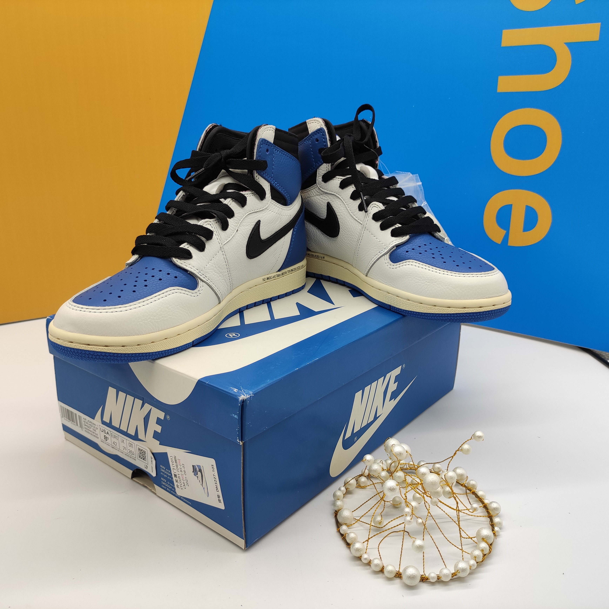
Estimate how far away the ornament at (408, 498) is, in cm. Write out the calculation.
Edges: (333, 508), (500, 508)
Real size ≈ 12.7 cm
Apparent size = 500 − 333 = 167 px
Focal length ≈ 590 px
Distance from the camera = focal length × real size / apparent size = 590 × 12.7 / 167 = 44.9 cm
